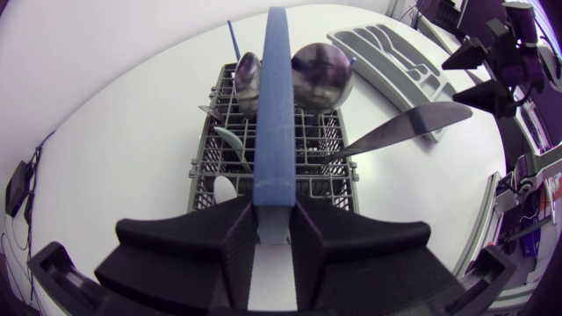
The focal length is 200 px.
- What's the distance from my viewpoint to pixel (245,178)?
[a] 19 centimetres [b] 31 centimetres
- a
- What's the 3D distance pixel (131,38) to pixel (245,178)?
[a] 179 centimetres [b] 55 centimetres [c] 100 centimetres
- b
- What's the depth to pixel (165,133)?
[a] 60 centimetres [b] 20 centimetres [c] 105 centimetres [d] 34 centimetres
- d
- What is the distance between the camera and pixel (131,38)?
[a] 21 centimetres [b] 40 centimetres
- b
- Which is the more faraway one, pixel (363,133) or pixel (396,276)?
[a] pixel (396,276) [b] pixel (363,133)
- b
